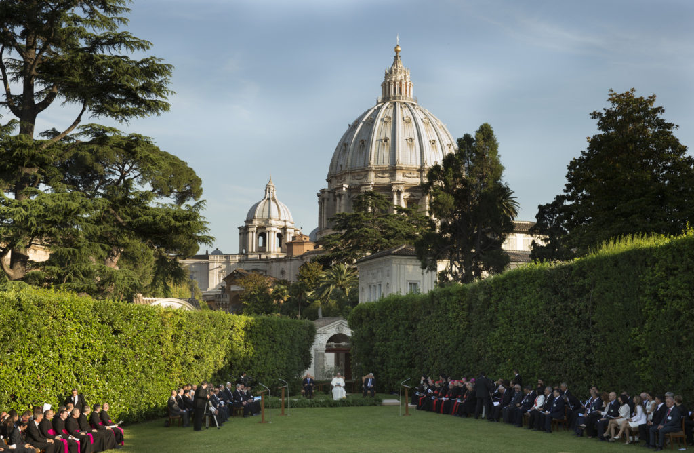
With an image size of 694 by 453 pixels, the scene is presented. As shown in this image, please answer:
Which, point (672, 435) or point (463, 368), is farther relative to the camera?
point (463, 368)

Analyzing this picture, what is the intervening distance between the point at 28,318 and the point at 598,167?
24.1 meters

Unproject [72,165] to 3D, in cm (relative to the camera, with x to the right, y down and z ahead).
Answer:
(-1111, -248, 2905)

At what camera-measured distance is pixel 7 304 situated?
1577cm

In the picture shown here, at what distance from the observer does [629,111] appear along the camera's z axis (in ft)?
103

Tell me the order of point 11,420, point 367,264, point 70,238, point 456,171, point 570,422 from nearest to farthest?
point 11,420 < point 570,422 < point 70,238 < point 456,171 < point 367,264

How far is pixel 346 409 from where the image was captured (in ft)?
80.1

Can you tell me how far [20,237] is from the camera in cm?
2070

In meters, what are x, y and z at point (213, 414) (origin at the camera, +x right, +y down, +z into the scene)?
(-3.41, 4.81, 18.39)

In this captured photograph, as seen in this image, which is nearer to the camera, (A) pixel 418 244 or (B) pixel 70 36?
(B) pixel 70 36

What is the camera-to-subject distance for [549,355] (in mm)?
19141

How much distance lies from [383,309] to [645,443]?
1811 cm

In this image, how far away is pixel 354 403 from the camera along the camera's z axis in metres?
26.1

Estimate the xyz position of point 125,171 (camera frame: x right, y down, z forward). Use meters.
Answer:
(-8.59, -2.12, 27.89)

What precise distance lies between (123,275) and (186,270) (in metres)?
5.14

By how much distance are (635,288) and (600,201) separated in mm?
15250

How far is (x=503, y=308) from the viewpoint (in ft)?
70.8

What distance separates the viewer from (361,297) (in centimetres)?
5734

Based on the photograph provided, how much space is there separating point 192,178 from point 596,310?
26.6 meters

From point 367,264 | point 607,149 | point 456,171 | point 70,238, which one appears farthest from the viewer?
point 367,264

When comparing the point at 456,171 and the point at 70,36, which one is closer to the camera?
the point at 70,36

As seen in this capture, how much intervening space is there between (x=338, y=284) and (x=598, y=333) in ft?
168

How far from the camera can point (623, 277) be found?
16.3m
